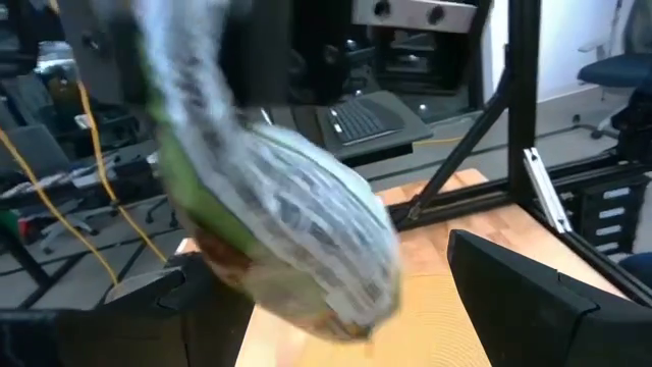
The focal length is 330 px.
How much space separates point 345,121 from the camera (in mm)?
1155

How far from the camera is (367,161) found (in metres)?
0.95

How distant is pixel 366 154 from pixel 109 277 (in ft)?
8.46

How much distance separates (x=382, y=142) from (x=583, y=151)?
2.16 m

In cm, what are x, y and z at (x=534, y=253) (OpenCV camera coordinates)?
(33.3, 10.8, 53.2)

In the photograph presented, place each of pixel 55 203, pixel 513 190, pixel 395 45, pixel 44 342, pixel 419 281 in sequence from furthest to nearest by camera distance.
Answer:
pixel 55 203 → pixel 513 190 → pixel 419 281 → pixel 395 45 → pixel 44 342

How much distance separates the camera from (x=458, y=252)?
0.11 m

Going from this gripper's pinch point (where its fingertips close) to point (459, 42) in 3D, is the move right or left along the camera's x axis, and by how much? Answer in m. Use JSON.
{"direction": "right", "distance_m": 0.043}

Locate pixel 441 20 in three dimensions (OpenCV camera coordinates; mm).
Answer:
(44, -65, 128)

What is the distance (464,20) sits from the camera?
12.9 cm

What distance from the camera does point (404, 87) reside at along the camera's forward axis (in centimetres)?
13.9

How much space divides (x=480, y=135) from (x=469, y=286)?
55.1cm

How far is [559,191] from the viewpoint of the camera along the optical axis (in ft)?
2.11

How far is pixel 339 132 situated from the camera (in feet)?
3.58

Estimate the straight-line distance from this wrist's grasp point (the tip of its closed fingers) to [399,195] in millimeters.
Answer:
677

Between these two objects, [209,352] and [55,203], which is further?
[55,203]

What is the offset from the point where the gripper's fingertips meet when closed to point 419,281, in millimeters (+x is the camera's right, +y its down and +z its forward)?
(136, 135, 424)

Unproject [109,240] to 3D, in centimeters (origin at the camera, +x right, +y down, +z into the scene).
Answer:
(-208.4, 50.6, 310.4)

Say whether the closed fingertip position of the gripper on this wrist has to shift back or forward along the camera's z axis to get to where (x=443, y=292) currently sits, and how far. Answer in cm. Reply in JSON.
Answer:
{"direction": "forward", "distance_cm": 39.3}

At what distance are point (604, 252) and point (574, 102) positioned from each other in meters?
3.06

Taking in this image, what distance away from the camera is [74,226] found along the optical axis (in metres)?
3.36

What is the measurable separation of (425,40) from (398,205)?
0.60 meters

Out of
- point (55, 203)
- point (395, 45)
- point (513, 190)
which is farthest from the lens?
point (55, 203)

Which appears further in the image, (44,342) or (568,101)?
(568,101)

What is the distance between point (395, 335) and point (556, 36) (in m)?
3.31

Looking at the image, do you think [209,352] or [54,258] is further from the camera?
[54,258]

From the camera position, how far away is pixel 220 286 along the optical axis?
0.07 m
